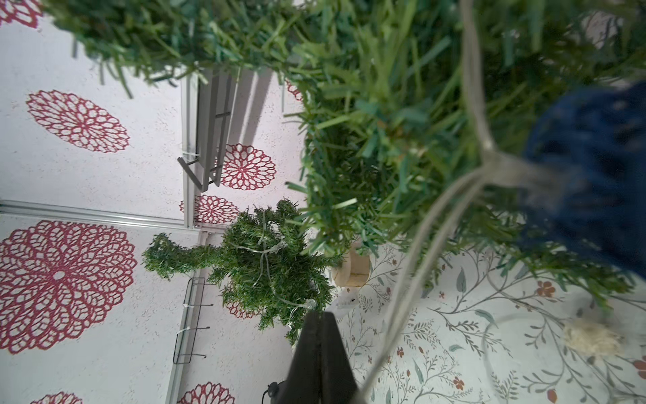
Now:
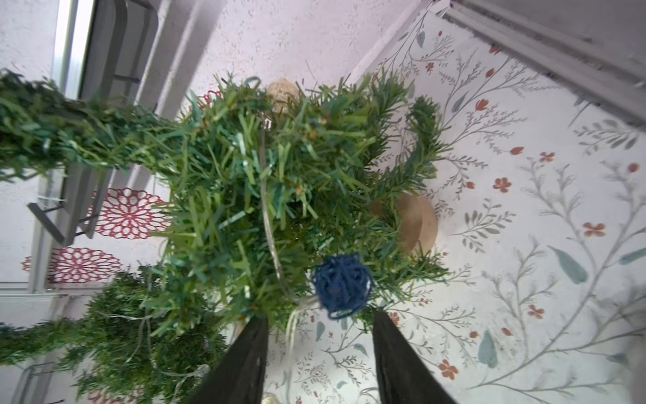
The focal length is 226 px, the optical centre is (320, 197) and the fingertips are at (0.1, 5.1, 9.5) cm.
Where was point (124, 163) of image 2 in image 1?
[259, 61]
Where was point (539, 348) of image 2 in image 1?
out of view
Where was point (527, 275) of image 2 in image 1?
out of view
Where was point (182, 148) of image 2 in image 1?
[323, 30]
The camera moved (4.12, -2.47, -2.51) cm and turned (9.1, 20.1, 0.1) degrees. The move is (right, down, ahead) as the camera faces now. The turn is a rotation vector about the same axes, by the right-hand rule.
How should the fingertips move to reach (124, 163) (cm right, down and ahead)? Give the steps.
Same point in image 1: (259, 61)
Lens distortion: small
Without the rotation = (259, 61) rotated by (-9.1, -20.1, -0.1) degrees = (171, 88)
Disparity in y = 88 - 163 = -75 px
Pixels from centre = 88 - 197 = -109 px
Depth = (focal length * move down - pixels from centre * move ahead) / disparity = (226 * (-2.47) - (-109) * (-2.51)) / (-75) = (-558.22 - 273.59) / (-75) = -831.81 / (-75) = 11.1 cm
Right of the camera = (x - centre x) * depth / focal length = (124 - 320) * 11.1 / 226 = -9.6 cm
Down from the camera = (y - centre y) * depth / focal length = (163 - 197) * 11.1 / 226 = -1.7 cm
Offset = (right, down, depth) - fingertips = (-9.6, -1.7, 11.1) - (0.1, 5.1, 9.5) = (-9.7, -6.8, 1.6) cm
Would closing now pinch that exact spot? no
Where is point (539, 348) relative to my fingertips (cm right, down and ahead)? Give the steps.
Same point in image 1: out of view, so can't triangulate
Depth by eye ~ 21.5 cm
Right of the camera ~ 21.0 cm
Down from the camera ~ 13.4 cm
Offset = (right, down, depth) - fingertips = (21.0, 13.4, 21.5) - (0.1, 5.1, 9.5) = (20.9, 8.3, 12.0) cm
Would closing now pinch that exact spot? no
